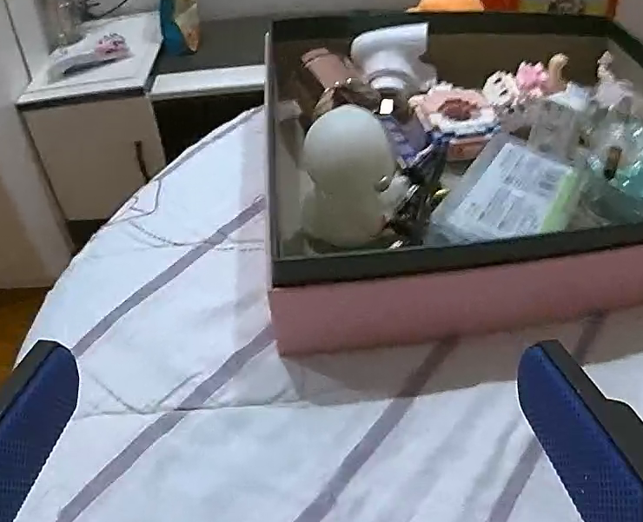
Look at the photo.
1. Point (x=15, y=86) from the bed at (x=324, y=497), distance?
A. 147.2 inches
B. 79.2 inches
C. 42.7 inches
C.
2. Of the white rounded figurine at (x=350, y=175) and the bed at (x=324, y=497), which one is farther from the camera?
A. the white rounded figurine
B. the bed
A.
3. From the viewpoint of this shot, is point (x=242, y=188) under 7 inches away?
A. Yes
B. No
B.
4. Please tell me whether point (x=127, y=158) or point (x=348, y=227) is farther from the camera.
A. point (x=348, y=227)
B. point (x=127, y=158)
B.
